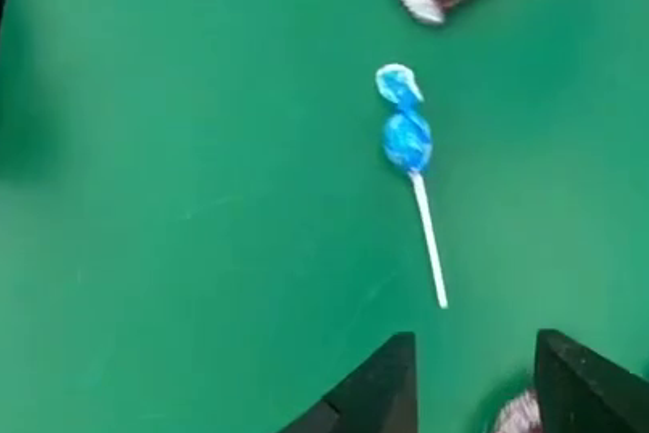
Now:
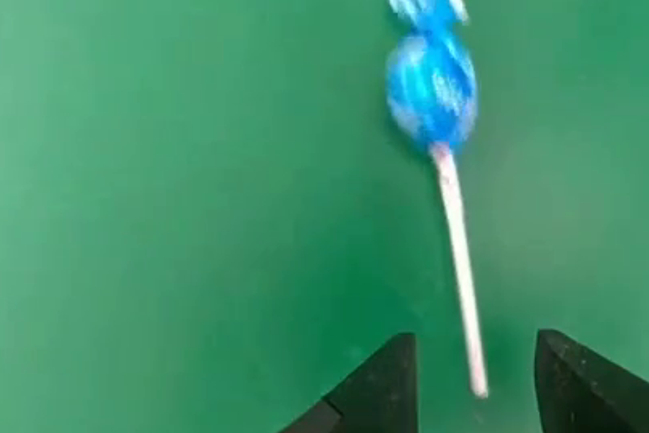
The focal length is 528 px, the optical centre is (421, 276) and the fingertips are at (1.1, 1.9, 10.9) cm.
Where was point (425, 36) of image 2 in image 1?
[402, 111]
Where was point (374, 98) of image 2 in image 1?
[375, 146]
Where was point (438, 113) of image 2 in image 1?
[411, 152]
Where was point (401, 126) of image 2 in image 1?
[392, 163]
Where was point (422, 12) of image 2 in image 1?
[399, 97]
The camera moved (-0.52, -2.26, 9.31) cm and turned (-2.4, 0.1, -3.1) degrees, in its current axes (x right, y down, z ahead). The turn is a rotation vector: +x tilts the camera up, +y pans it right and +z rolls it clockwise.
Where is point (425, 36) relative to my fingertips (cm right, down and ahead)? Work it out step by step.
Same point in image 1: (402, 111)
Lens distortion: small
With the camera's turn undone = (402, 111) rotated by (2.4, -0.1, 3.1) degrees = (410, 86)
Disparity in y = 86 - 36 = 50 px
Pixels from centre = 86 - 276 = -190 px
Depth = (focal length · move down - pixels from centre · move ahead) / disparity = (528 · (-2.26) - (-190) · 9.31) / 50 = (-1193.28 - (-1768.9)) / 50 = 575.62 / 50 = 11.5 cm
Right of the camera = (x - centre x) · depth / focal length = (425 - 421) · 11.5 / 528 = 0.1 cm
Down from the camera = (y - centre y) · depth / focal length = (36 - 276) · 11.5 / 528 = -5.2 cm
From the fingertips = (right, down, depth) - fingertips = (0.1, -5.2, 11.5) - (1.1, 1.9, 10.9) = (-1.0, -7.1, 0.6) cm
Would the fingertips close on that exact spot? no
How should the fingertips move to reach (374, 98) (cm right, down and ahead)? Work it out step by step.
Same point in image 1: (375, 146)
Lens distortion: small
With the camera's turn undone = (375, 146) rotated by (2.4, -0.1, 3.1) degrees = (381, 120)
Disparity in y = 120 - 98 = 22 px
Pixels from centre = 120 - 276 = -156 px
Depth = (focal length · move down - pixels from centre · move ahead) / disparity = (528 · (-2.26) - (-156) · 9.31) / 22 = (-1193.28 - (-1452.36)) / 22 = 259.08 / 22 = 11.8 cm
Right of the camera = (x - centre x) · depth / focal length = (374 - 421) · 11.8 / 528 = -1.1 cm
Down from the camera = (y - centre y) · depth / focal length = (98 - 276) · 11.8 / 528 = -4.0 cm
From the fingertips = (right, down, depth) - fingertips = (-1.1, -4.0, 11.8) - (1.1, 1.9, 10.9) = (-2.2, -5.9, 0.9) cm
Would the fingertips close on that exact spot? no
